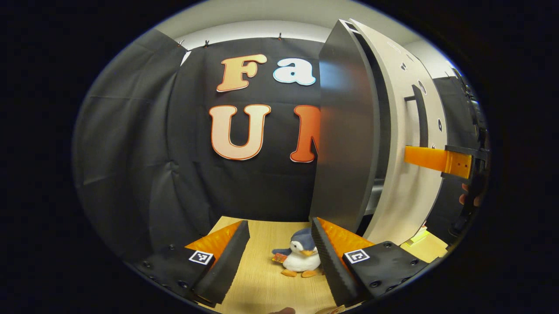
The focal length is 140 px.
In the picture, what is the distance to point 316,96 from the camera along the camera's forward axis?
65.6cm

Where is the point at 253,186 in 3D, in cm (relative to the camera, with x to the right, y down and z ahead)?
(-14.4, 15.5, 70.2)

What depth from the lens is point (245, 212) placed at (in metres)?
0.735

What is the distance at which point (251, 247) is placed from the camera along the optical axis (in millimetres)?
465

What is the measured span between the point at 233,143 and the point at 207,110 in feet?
0.885

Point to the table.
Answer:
[266, 279]

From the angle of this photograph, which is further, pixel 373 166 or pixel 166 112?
pixel 166 112

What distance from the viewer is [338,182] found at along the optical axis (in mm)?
342

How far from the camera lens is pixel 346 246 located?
0.267 ft

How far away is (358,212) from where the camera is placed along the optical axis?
0.226 meters

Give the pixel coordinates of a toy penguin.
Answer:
(299, 261)

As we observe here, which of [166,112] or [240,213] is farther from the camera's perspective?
[240,213]

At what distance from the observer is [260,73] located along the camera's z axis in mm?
637

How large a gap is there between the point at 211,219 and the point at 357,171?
94.9cm

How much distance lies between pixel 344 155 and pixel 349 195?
0.110 meters

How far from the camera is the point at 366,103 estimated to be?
0.692 feet

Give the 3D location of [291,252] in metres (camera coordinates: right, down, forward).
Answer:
(0.029, 0.325, 0.345)

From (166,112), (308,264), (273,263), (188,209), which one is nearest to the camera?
(308,264)

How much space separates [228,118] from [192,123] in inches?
8.99
